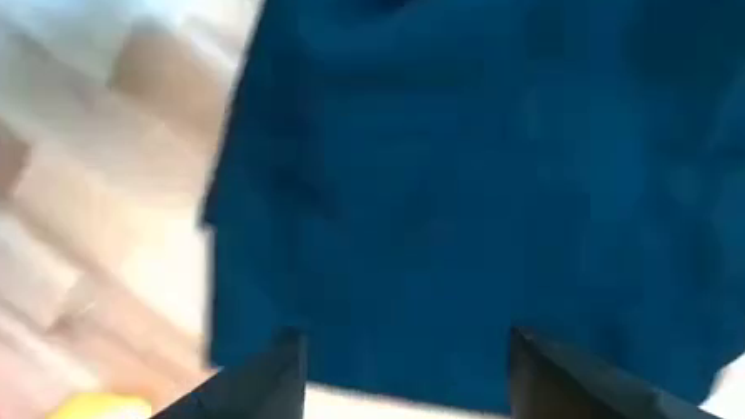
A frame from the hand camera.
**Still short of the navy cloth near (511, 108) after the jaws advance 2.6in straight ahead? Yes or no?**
Yes.

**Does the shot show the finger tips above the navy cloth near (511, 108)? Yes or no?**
No.

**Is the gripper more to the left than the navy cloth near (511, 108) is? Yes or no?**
Yes.

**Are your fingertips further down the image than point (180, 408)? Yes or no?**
No.

